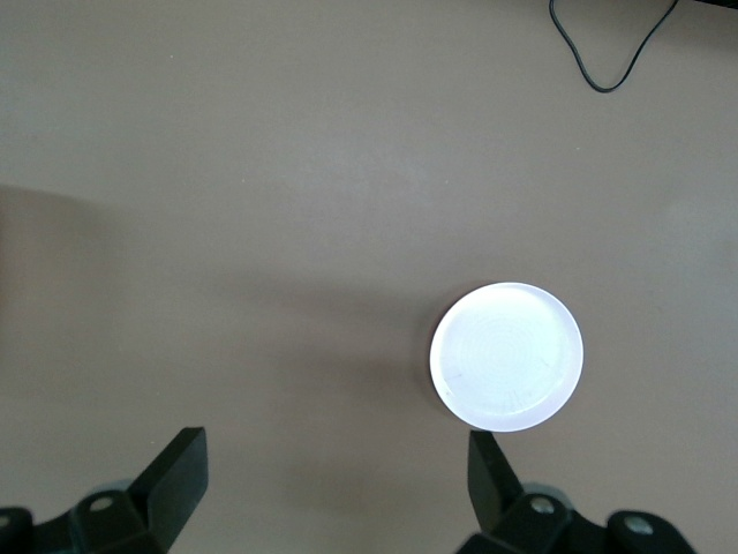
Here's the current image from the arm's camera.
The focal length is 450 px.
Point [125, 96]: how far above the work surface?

about 0.0 centimeters

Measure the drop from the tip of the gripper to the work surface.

about 38.4 centimeters

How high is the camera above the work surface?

about 54.0 centimeters

